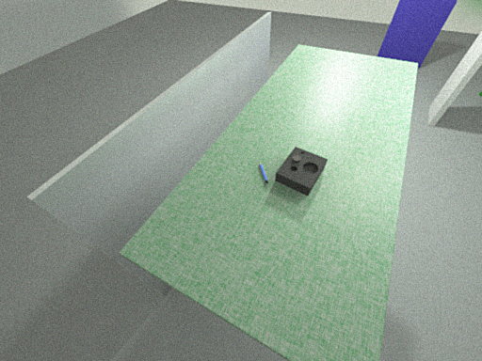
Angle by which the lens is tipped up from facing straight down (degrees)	38
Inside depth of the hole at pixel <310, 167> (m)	0.013
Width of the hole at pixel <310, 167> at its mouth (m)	0.046
